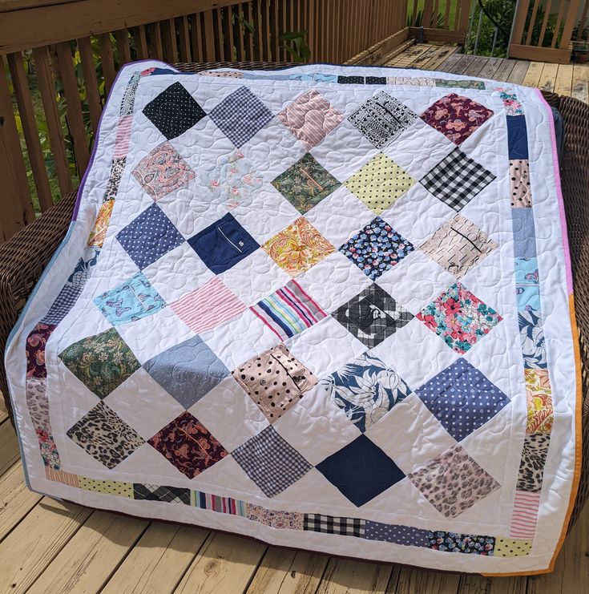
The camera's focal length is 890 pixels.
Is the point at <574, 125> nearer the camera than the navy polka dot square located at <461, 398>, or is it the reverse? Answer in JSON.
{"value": "navy polka dot square located at <461, 398>"}

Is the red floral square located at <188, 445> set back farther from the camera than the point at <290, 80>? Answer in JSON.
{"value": false}

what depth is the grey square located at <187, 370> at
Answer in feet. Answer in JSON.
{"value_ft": 6.5}

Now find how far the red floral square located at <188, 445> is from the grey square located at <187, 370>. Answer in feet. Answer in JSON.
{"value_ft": 0.6}

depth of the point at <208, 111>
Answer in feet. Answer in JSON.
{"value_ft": 7.9}

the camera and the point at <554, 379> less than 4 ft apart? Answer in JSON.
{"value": false}

